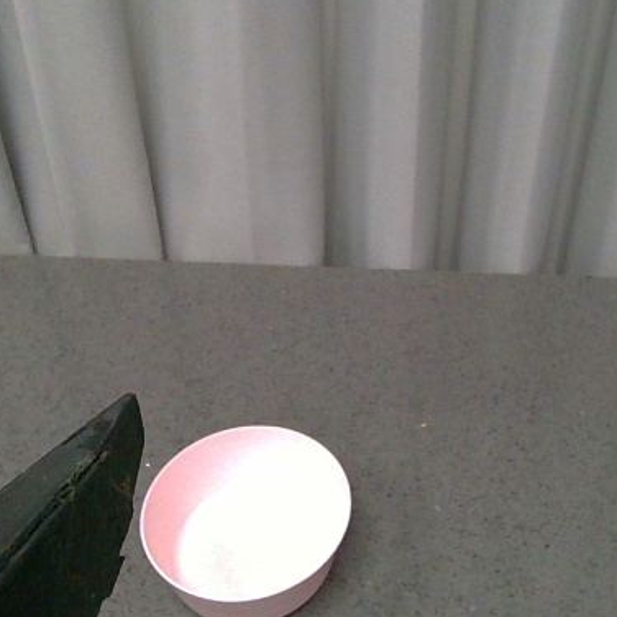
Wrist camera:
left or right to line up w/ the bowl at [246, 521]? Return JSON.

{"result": "left"}

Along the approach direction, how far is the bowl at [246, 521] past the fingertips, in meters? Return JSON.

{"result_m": 0.206}

